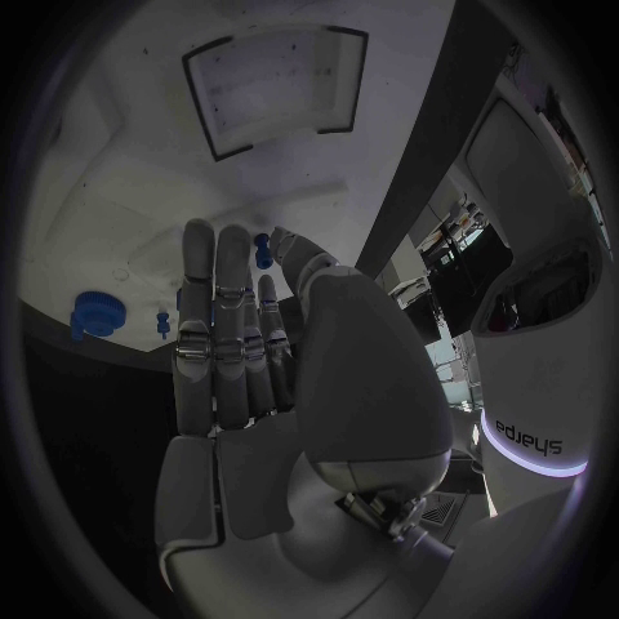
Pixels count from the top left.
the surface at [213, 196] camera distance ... 8.9cm
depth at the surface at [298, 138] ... 8.0cm
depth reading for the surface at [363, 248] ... 22.1cm
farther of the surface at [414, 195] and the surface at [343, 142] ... the surface at [414, 195]
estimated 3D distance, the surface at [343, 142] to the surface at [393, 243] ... 19.1cm
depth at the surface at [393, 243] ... 24.2cm
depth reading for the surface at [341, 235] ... 17.2cm
